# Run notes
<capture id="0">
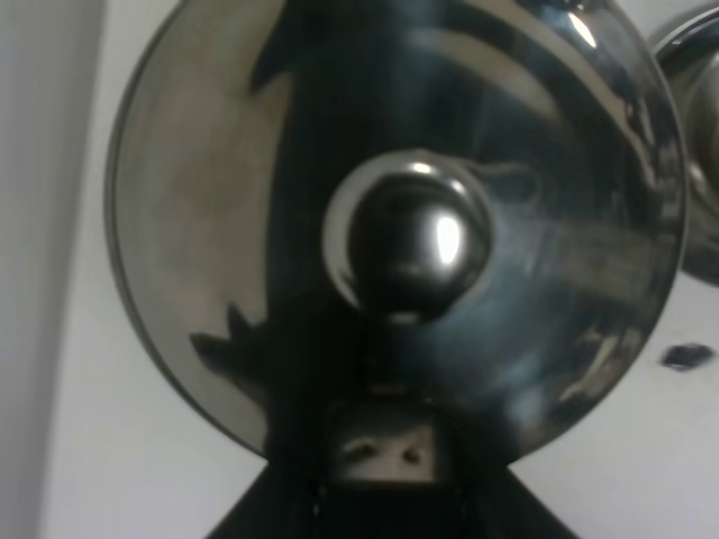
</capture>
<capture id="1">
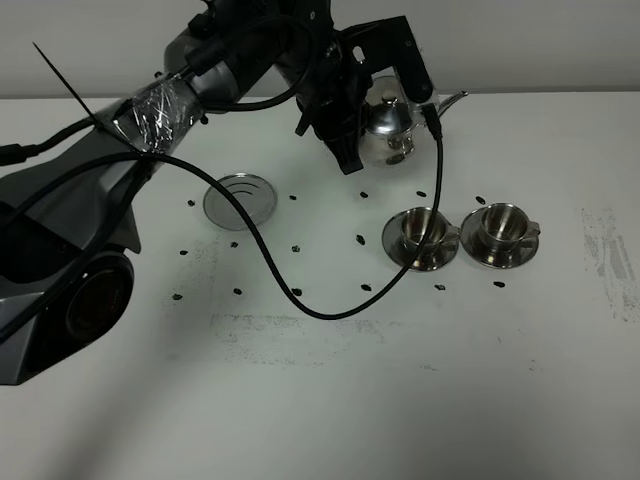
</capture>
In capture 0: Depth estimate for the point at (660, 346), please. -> 9.9 inches
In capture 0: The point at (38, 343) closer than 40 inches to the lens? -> Yes
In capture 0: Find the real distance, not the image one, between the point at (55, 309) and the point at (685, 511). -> 13.3 inches
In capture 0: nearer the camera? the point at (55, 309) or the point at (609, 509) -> The point at (609, 509)
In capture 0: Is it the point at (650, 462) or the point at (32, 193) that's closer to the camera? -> The point at (650, 462)
